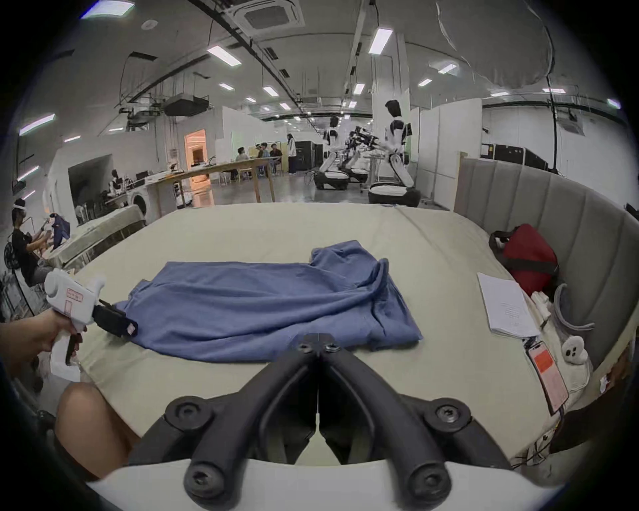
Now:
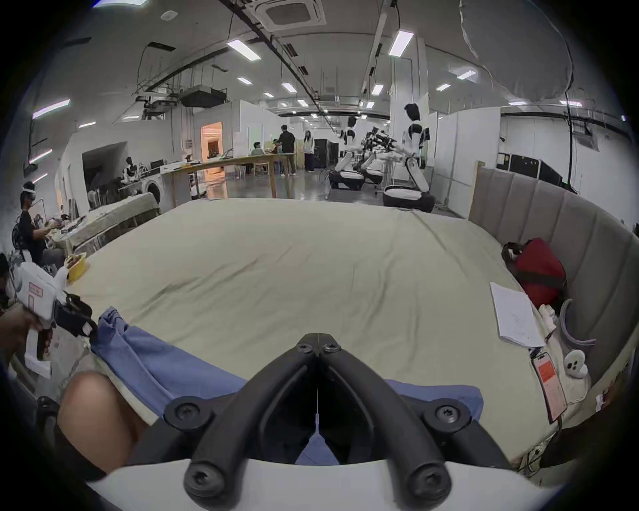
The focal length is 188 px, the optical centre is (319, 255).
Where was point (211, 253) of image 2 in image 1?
[192, 262]
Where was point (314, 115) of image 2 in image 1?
[297, 117]
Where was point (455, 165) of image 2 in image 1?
[439, 159]
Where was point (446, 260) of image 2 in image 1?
[430, 253]
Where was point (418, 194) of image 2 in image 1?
[403, 189]
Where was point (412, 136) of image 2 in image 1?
[394, 132]
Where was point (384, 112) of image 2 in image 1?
[367, 111]
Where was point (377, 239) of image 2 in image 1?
[358, 237]
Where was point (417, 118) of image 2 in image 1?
[399, 114]
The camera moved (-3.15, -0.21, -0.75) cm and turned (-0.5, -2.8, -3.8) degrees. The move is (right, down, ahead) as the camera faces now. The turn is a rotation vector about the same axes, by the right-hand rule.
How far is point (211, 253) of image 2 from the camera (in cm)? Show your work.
Match in image 1: (192, 262)
Lens distortion: too large to triangulate
Depth by eye: about 52.9 cm
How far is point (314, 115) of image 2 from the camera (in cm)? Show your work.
Match in image 1: (297, 117)
Lens distortion: too large to triangulate
Depth by eye: about 645.1 cm
